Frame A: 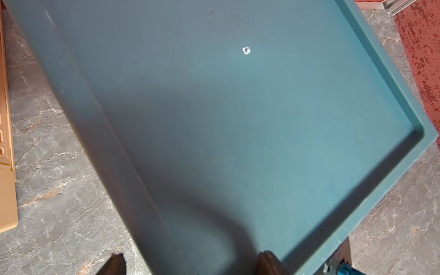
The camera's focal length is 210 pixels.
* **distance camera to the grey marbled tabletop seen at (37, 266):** 0.227 meters
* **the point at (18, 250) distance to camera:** 0.223 meters
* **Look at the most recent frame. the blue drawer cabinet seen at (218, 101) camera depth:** 0.111 meters
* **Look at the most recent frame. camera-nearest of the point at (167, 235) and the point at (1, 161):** the point at (167, 235)
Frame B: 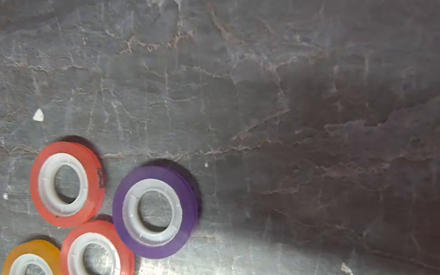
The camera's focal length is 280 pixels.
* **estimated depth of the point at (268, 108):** 0.165 meters
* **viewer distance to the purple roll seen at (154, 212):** 0.173 meters
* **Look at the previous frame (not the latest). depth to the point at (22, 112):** 0.251 meters
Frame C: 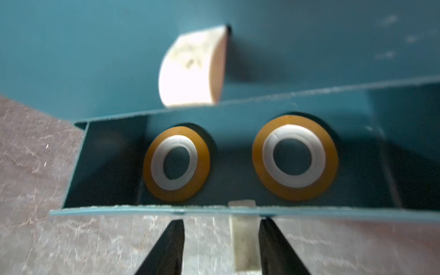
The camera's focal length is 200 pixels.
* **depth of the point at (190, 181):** 0.146 meters
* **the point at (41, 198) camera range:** 0.286 meters
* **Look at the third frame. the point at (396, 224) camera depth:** 0.182 meters
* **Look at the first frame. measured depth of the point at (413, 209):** 0.473 meters
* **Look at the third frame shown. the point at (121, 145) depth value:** 0.143 meters
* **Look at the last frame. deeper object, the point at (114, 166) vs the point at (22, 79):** the point at (114, 166)
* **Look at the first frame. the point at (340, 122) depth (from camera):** 0.140 meters
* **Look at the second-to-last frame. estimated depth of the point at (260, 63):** 0.168 meters
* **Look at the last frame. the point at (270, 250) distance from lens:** 0.080 meters
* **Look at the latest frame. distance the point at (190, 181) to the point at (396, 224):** 0.186 meters
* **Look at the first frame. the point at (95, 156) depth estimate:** 0.076 meters
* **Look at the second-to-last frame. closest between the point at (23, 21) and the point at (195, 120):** the point at (195, 120)
